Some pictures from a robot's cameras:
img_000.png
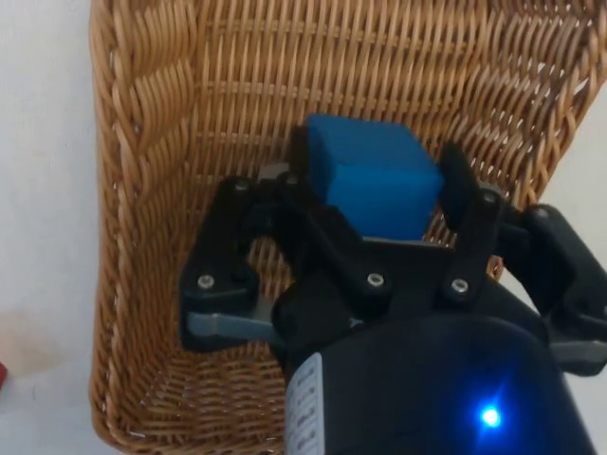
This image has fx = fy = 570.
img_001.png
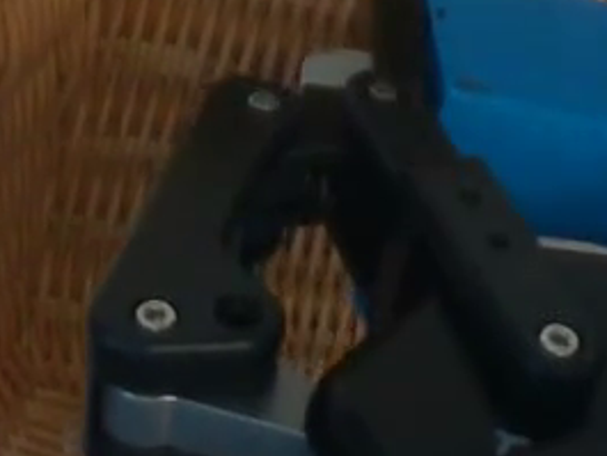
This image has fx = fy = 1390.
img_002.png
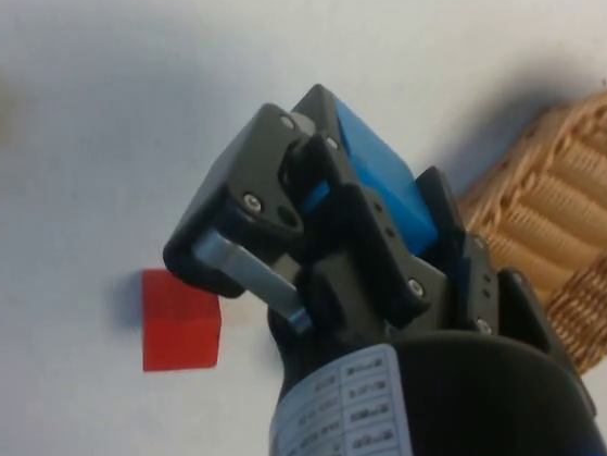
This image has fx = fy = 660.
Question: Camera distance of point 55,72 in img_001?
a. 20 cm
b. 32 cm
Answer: b

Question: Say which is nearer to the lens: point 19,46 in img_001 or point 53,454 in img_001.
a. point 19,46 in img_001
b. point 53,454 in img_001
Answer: a

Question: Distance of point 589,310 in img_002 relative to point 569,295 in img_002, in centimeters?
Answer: 2 cm

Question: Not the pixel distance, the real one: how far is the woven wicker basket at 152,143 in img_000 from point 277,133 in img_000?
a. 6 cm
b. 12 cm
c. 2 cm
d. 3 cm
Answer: a

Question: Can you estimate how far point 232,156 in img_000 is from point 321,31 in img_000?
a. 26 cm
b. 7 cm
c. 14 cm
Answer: b

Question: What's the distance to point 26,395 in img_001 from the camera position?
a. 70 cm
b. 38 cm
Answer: b

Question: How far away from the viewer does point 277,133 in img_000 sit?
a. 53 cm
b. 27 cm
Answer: b

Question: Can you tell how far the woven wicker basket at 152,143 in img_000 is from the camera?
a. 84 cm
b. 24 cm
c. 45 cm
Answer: b

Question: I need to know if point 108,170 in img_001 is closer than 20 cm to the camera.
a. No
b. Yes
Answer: a

